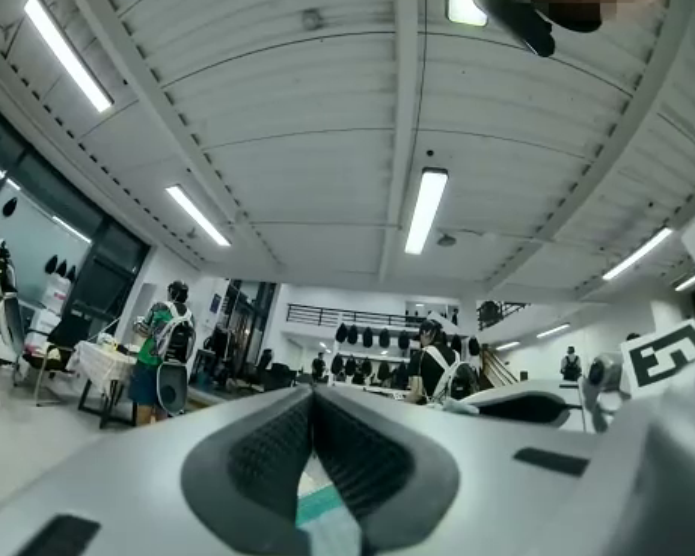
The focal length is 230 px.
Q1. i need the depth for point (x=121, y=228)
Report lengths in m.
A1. 2.51

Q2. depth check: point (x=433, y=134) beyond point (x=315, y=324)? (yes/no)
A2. no

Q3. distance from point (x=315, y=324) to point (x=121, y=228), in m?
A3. 4.29

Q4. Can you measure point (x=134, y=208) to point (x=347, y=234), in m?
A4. 3.25

